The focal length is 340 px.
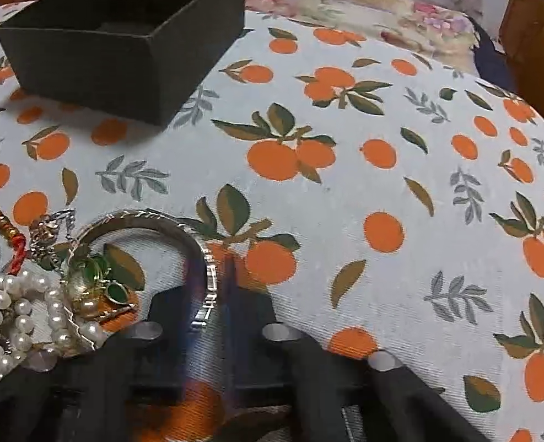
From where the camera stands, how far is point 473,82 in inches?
9.07

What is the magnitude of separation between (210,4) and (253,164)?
0.321 feet

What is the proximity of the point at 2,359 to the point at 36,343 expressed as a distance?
19 mm

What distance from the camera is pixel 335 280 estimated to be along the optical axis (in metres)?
0.136

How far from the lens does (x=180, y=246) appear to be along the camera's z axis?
0.137m

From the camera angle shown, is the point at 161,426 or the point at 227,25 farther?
the point at 227,25

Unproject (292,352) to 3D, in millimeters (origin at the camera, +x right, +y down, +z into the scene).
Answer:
(6, 31, 77)

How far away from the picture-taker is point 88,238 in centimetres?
12.8

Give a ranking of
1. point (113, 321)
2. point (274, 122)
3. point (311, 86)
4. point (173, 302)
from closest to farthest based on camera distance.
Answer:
point (173, 302), point (113, 321), point (274, 122), point (311, 86)

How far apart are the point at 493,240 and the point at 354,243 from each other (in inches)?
3.27

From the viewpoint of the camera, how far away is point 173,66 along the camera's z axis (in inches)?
6.02

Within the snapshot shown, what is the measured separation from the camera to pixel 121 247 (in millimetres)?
133

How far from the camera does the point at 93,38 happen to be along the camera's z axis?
0.127 metres

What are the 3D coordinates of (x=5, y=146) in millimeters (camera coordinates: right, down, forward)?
(-159, -41, 155)

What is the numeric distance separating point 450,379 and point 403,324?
34mm

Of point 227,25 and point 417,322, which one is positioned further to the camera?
point 227,25

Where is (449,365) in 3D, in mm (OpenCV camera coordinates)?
(76, 61, 120)

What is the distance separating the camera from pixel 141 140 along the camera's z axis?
0.166 metres

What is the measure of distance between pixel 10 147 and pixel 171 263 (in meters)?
0.130

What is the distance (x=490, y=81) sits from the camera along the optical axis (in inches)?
31.70

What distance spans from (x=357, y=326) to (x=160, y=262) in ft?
0.273

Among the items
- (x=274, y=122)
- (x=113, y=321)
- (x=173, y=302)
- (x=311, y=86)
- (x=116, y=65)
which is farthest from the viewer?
(x=311, y=86)

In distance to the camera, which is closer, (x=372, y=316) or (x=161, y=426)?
(x=161, y=426)
